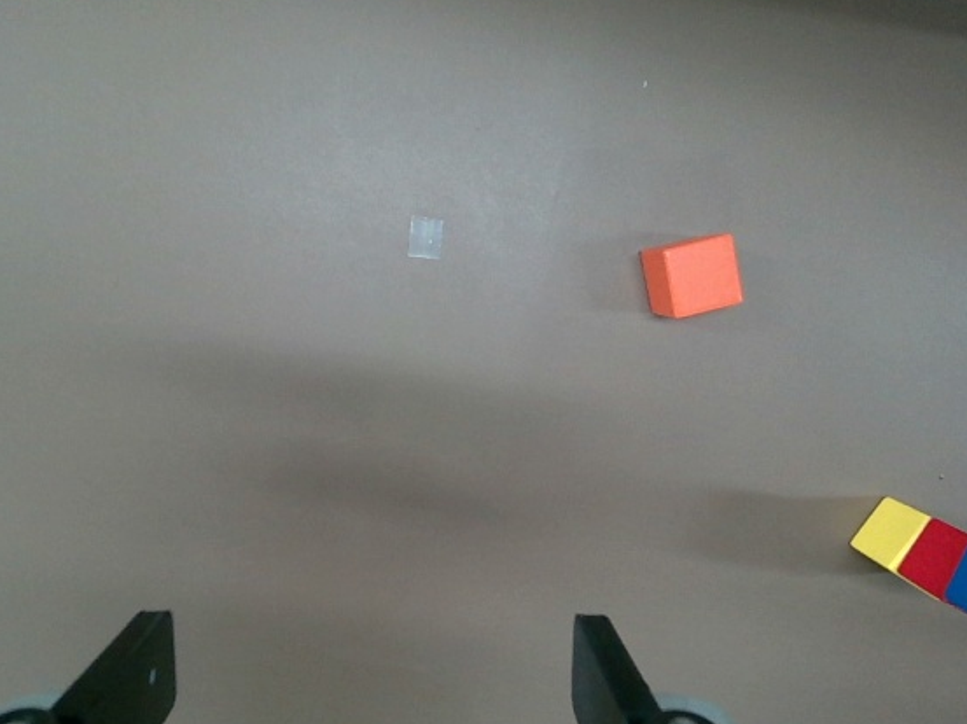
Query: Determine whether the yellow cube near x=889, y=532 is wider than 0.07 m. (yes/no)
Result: No
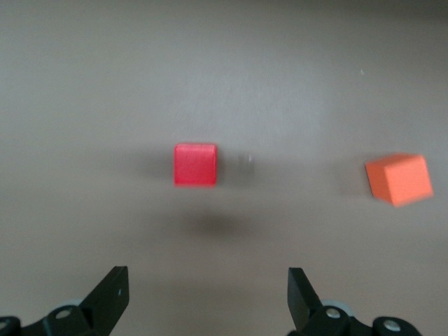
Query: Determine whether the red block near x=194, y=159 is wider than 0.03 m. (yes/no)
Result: Yes
